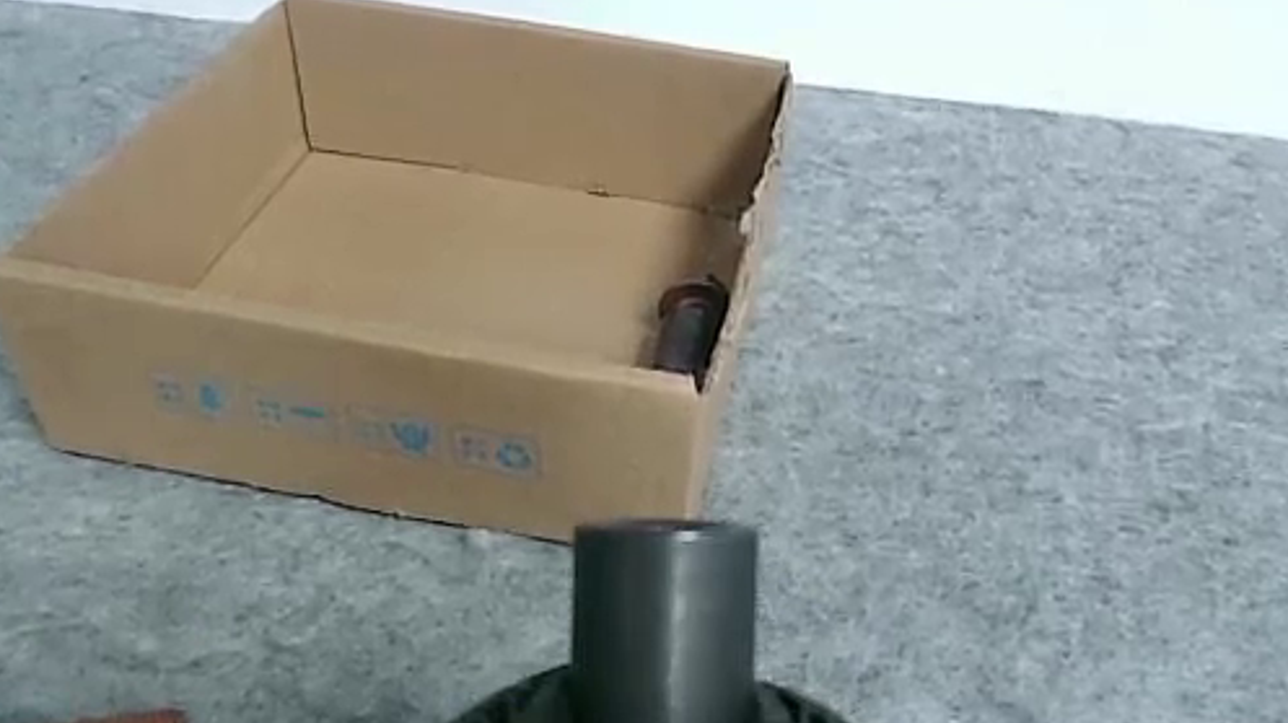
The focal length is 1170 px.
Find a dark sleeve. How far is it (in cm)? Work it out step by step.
Location: (662, 693)
Opposite edges: (571, 698), (761, 720)
Size in the image = sqrt((761 - 571)^2 + (720 - 698)^2) = 191 px
Real size: about 2.0 cm
Distance from the camera = focal length * real size / size in the image = 1170 * 2.0 / 191 = 12.3 cm
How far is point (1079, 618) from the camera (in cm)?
25.9
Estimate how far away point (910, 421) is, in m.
0.304
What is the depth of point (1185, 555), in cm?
27.6
